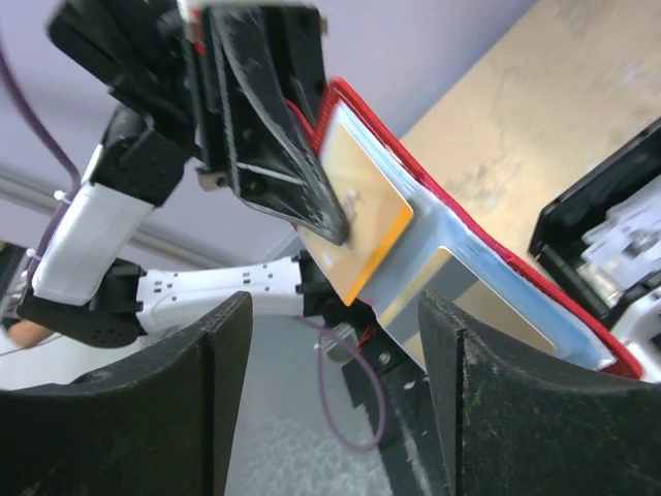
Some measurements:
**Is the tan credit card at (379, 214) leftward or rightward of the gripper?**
right

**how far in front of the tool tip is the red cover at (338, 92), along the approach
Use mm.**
76

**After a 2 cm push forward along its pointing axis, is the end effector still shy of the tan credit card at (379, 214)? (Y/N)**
Y

